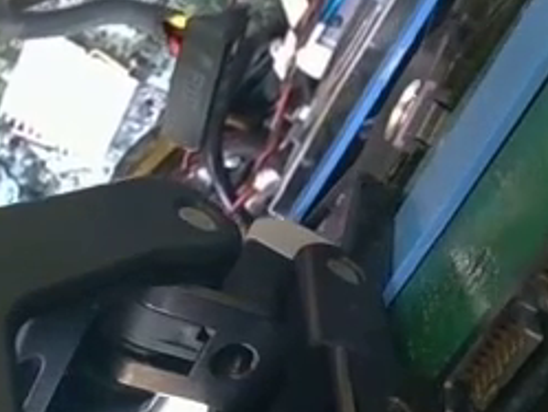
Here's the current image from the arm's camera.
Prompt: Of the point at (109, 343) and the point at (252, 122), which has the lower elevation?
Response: It's the point at (252, 122).

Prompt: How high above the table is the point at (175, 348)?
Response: It's 259 mm up.

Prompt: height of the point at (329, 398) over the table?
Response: Its height is 273 mm.

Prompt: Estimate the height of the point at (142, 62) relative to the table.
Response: Its height is 0 mm.

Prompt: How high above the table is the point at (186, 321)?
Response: It's 258 mm up.

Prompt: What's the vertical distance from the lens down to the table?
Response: The camera is at 343 mm.

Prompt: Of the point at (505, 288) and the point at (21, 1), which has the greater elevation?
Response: It's the point at (505, 288).

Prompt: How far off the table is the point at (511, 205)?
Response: It's 240 mm up.

